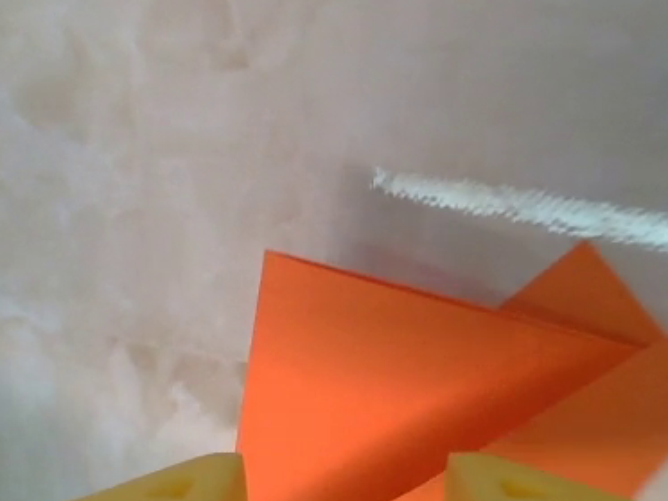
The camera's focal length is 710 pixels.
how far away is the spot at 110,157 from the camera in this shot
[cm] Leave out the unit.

17.7

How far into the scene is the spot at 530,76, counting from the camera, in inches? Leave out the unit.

4.6

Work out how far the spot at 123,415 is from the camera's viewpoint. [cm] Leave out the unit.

18.2

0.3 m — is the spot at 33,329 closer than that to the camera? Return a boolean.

true

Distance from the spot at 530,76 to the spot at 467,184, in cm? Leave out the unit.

2.1

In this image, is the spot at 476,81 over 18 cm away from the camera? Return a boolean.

false

